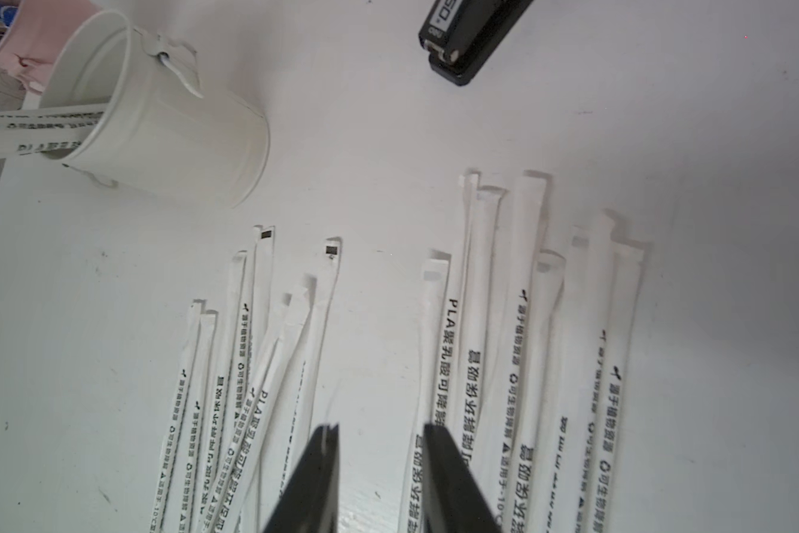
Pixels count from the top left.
[request] Required end-effector translation to the pink cup at x=54, y=9 (cm)? A rough figure will do. Leave out the unit. Count left and up and forward as positive.
[reply] 28, 8, 32
